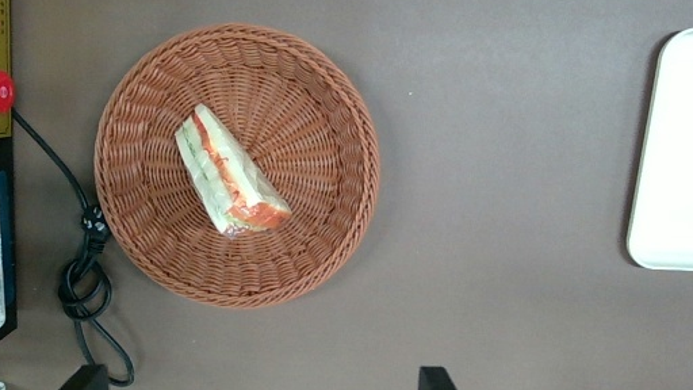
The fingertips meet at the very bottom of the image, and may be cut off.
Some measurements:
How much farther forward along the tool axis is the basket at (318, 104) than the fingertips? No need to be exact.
42cm
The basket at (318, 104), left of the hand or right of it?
Right
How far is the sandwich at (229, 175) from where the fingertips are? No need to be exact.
34cm
